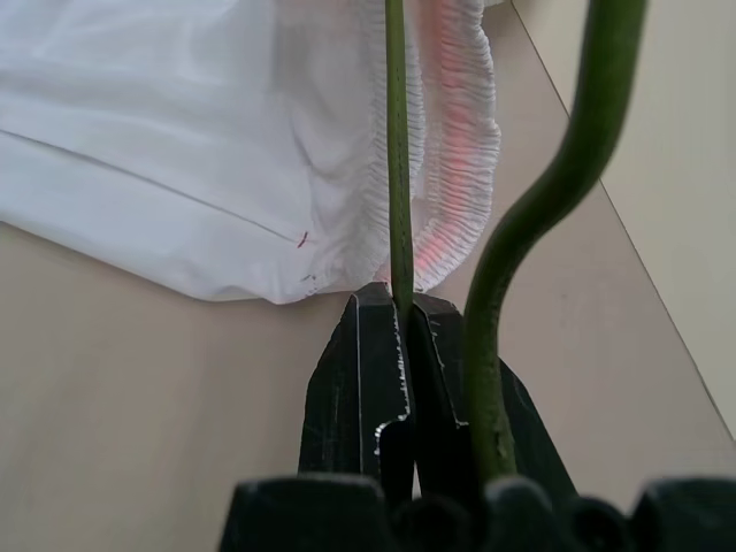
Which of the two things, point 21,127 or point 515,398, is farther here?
point 21,127

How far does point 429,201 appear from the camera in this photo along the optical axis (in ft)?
0.430

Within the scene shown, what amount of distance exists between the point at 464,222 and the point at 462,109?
3.2 cm

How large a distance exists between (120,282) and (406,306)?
0.158m

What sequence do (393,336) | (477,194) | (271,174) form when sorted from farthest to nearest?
(271,174) > (477,194) > (393,336)

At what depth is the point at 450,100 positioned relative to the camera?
118 millimetres

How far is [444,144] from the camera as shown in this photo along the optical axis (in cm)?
12.3

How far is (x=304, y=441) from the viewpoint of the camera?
0.194ft

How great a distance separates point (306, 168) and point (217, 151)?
45 millimetres

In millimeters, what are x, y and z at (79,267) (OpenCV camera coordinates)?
(-119, -3, 191)

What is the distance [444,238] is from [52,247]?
16.5 centimetres

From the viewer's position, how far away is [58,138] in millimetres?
207

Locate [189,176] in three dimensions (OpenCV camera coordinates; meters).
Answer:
(-0.082, -0.047, 0.215)

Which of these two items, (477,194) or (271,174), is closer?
(477,194)

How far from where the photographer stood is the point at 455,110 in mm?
119

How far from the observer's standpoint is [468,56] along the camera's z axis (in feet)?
0.363

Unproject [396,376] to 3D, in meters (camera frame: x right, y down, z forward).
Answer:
(0.005, 0.014, 0.062)

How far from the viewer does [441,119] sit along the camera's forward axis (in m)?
0.120

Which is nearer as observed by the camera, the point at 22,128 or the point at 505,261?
the point at 505,261

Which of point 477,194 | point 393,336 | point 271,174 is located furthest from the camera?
point 271,174

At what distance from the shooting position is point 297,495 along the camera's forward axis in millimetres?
48

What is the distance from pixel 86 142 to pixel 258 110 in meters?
0.081
